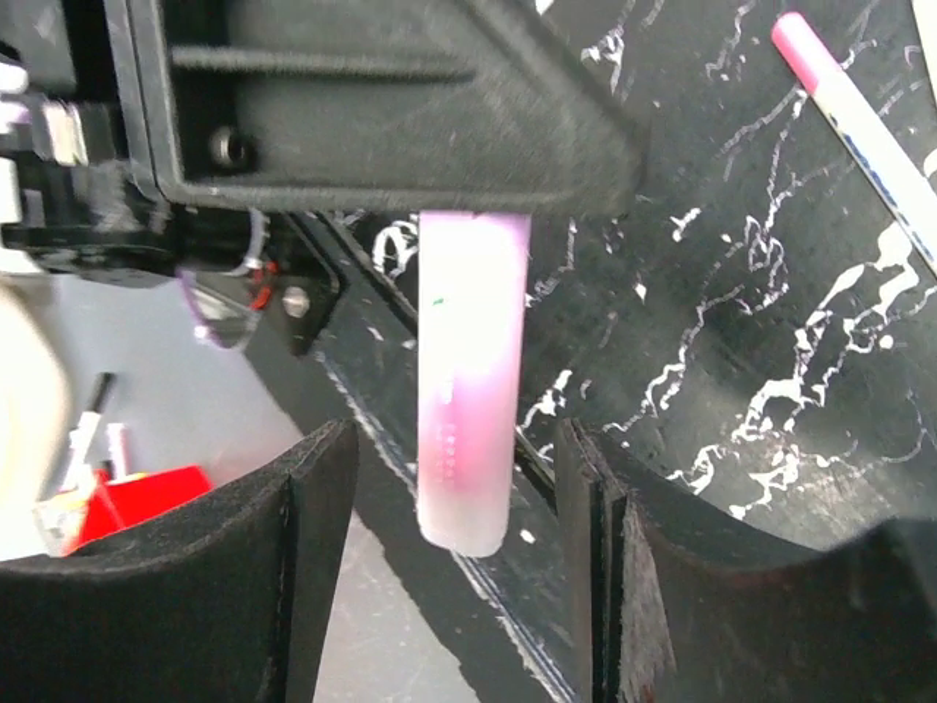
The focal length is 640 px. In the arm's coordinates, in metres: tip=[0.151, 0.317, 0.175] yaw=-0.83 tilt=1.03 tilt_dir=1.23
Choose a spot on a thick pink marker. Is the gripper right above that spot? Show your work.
Thick pink marker: pixel (473, 245)
Going straight down, the gripper lands at: (454, 431)
Gap right in the picture ≈ 0.017 m
Gap up in the picture ≈ 0.040 m
Picture right, in the arm's axes = (cos(yaw), sin(yaw)) = (cos(-0.83), sin(-0.83)) = (0.675, -0.738)
Picture up, in the arm's axes = (-sin(yaw), cos(yaw)) = (0.738, 0.675)
Move = gap right × picture right + gap up × picture up = 0.017 × (0.675, -0.738) + 0.040 × (0.738, 0.675) = (0.041, 0.014) m
New position = tip + move = (0.151, 0.317) + (0.041, 0.014) = (0.192, 0.331) m
Distance to move = √(0.041² + 0.014²) = 0.043 m
Lined up (within 0.02 m)? 0.043 ≥ 0.02, so no
